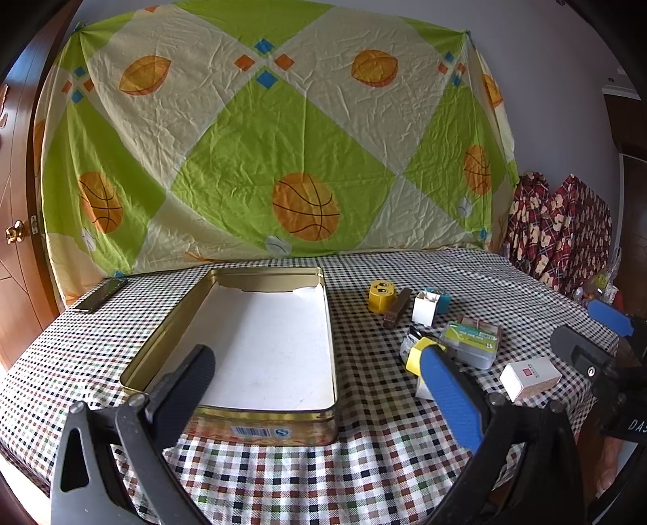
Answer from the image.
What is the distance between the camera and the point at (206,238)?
I'd estimate 53.3 centimetres.
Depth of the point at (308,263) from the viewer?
About 57.2 centimetres.
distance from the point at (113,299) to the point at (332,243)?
Best guess: 52.2 centimetres.
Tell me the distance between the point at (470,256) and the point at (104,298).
It's about 90.5 centimetres.
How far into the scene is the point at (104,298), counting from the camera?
It's about 37.9 centimetres away.
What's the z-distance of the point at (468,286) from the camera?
About 44.7 centimetres.
